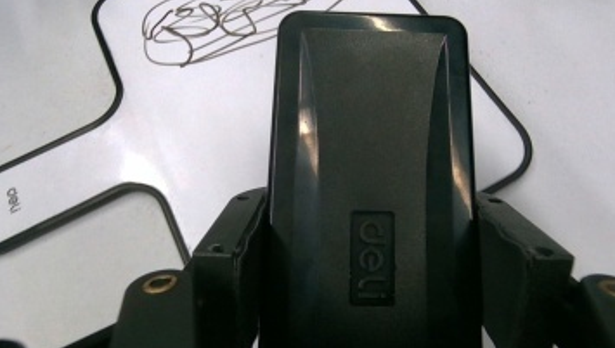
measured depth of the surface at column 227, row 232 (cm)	6.8
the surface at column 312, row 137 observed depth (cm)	8.0
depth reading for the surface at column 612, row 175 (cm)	15.8
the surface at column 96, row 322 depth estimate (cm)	15.8
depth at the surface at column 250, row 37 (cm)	20.3
